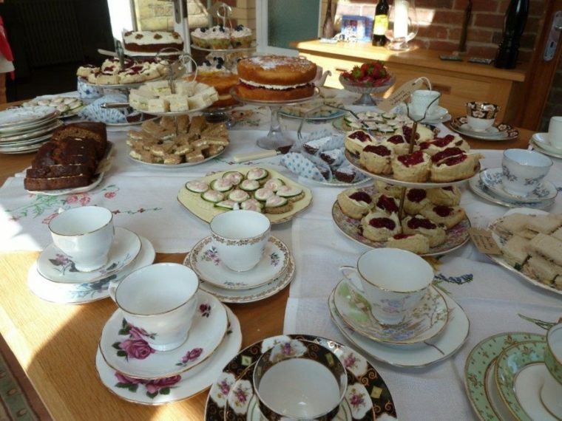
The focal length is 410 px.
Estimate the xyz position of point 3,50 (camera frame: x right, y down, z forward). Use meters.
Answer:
(-2.03, -1.17, 3.02)

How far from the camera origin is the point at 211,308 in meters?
0.71

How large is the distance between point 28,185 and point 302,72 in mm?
917

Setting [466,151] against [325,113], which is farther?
[325,113]

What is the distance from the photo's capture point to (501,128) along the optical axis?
5.29 feet

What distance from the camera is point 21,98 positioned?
481 centimetres

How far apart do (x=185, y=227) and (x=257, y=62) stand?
733mm

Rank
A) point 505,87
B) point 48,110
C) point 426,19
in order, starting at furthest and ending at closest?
point 426,19, point 505,87, point 48,110

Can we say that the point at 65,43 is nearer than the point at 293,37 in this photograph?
No

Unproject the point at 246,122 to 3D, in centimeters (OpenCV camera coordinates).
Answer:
(-15, -37, 174)

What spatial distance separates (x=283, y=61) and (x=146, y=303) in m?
1.09

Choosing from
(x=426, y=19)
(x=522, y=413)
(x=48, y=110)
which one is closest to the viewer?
(x=522, y=413)

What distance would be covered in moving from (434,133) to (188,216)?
794 millimetres

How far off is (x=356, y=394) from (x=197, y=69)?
1530 millimetres

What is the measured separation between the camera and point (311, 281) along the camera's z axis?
0.85 metres

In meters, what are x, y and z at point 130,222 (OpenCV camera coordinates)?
(-0.38, 0.03, 1.05)

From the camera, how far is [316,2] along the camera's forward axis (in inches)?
142

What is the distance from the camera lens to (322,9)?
11.7ft

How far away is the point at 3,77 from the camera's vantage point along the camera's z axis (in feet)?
10.3

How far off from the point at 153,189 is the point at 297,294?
616mm

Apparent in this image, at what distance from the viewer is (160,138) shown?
1396 millimetres

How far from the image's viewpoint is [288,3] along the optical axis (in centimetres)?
383

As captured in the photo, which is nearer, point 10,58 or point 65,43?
point 10,58
